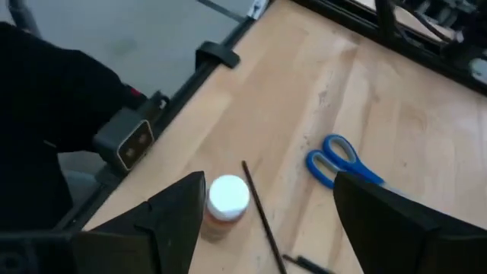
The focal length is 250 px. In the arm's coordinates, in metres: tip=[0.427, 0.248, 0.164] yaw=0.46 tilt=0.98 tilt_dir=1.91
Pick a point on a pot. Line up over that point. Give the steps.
Pot: at (227, 195)
Where the gripper would land: (226, 248)
Offset right in the image ≈ -0.013 m
Offset up in the image ≈ 0.013 m
Image right, in the arm's axes = (cos(yaw), sin(yaw)) = (cos(0.46), sin(0.46)) = (0.896, 0.444)
Image up, in the arm's axes = (-sin(yaw), cos(yaw)) = (-0.444, 0.896)
Move = offset right × image right + offset up × image up = -0.013 × (0.896, 0.444) + 0.013 × (-0.444, 0.896) = (-0.017, 0.006) m
New position = tip + move = (0.427, 0.248) + (-0.017, 0.006) = (0.410, 0.254) m
Length of the move = √((-0.017)² + 0.006²) = 0.018 m
Lined up already (within 0.02 m)? 0.018 < 0.02, so yes
